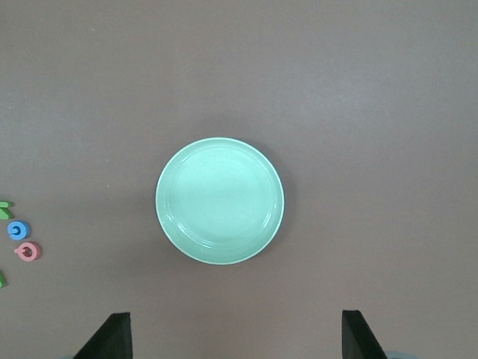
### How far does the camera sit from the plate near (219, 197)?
57.1 cm.

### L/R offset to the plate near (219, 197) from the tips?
5.0 cm left.

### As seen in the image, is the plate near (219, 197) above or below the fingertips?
Above.

